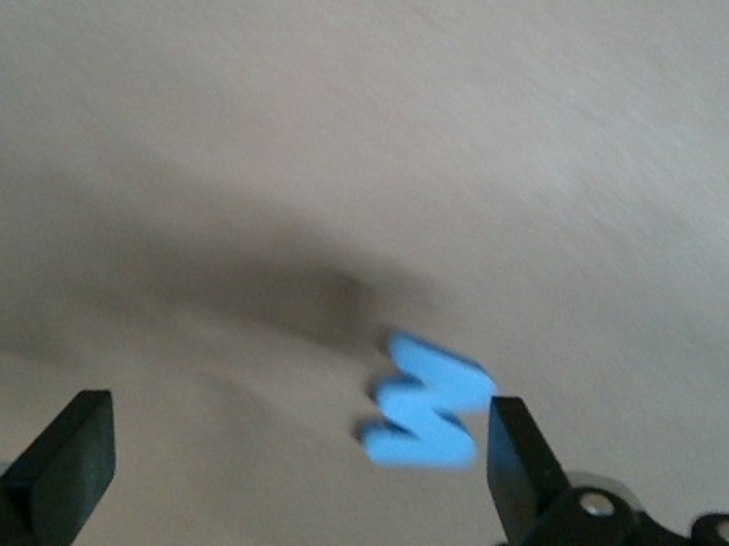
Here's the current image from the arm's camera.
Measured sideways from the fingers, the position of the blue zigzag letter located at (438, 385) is 3.8 cm right.
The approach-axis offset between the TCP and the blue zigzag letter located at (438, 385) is 1.9 cm.
